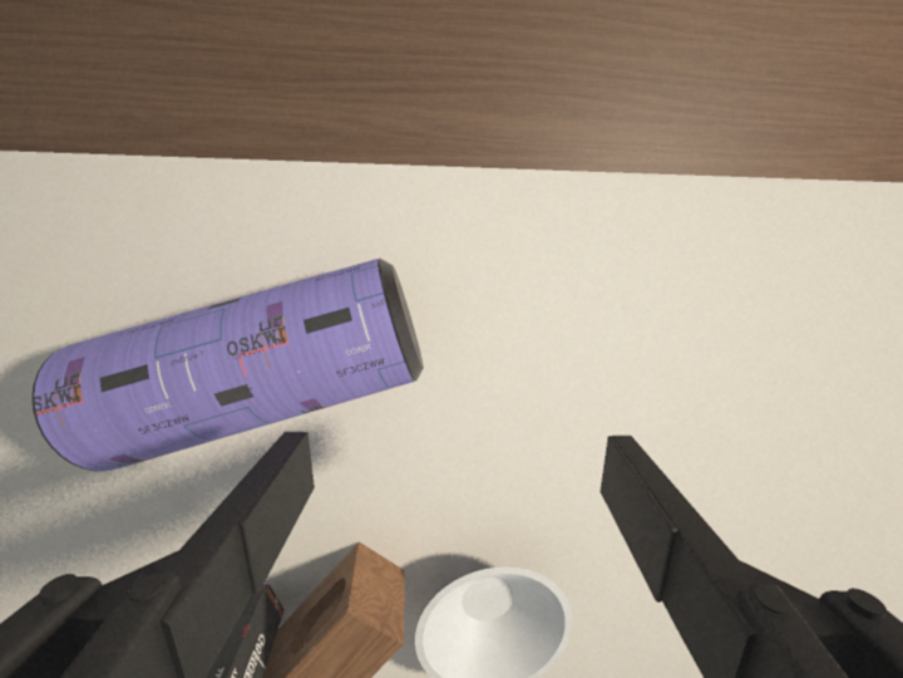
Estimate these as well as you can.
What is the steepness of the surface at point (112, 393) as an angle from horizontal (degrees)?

16

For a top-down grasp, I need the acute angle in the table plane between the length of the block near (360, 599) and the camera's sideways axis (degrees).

48

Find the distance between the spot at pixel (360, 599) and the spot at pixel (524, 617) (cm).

10.7

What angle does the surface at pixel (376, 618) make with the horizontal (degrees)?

90

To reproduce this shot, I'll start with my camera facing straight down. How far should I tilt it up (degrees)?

15

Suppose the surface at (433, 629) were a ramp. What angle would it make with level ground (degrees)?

42

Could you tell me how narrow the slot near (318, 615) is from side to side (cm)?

2.2

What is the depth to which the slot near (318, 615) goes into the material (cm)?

0.7

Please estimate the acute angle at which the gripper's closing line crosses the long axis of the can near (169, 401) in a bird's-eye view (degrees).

15

